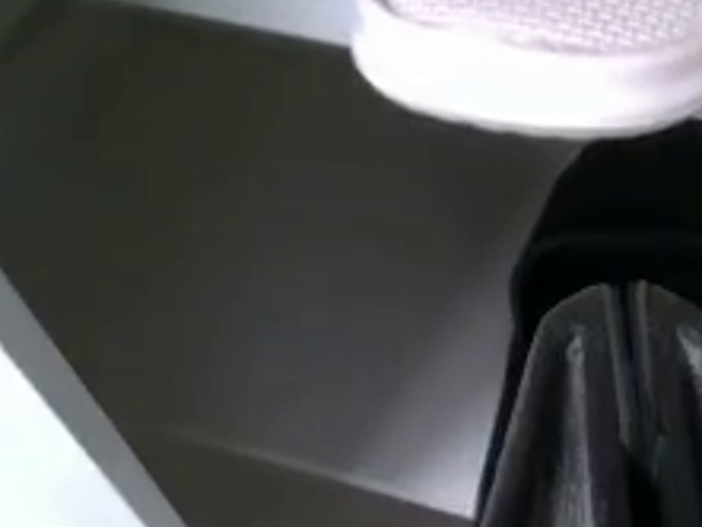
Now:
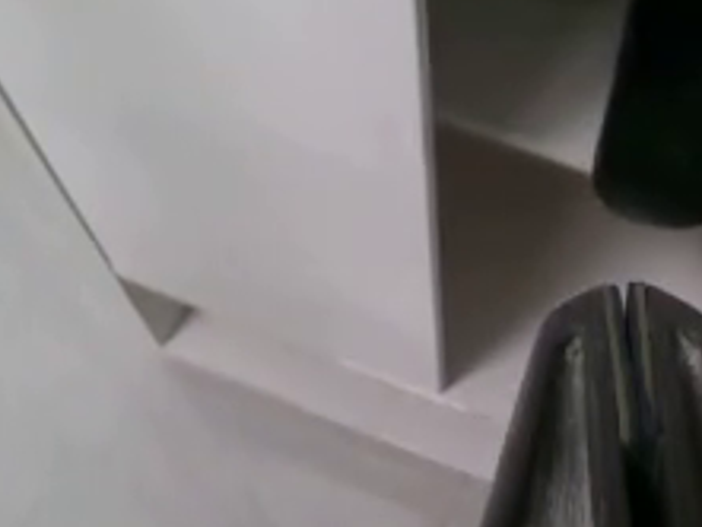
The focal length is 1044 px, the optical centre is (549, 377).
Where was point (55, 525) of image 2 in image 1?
out of view
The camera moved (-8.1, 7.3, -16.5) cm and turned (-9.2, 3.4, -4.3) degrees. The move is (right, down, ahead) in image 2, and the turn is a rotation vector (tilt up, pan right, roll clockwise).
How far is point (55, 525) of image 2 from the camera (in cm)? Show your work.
Same point in image 1: out of view, so can't triangulate
Estimated depth ≈ 87.5 cm
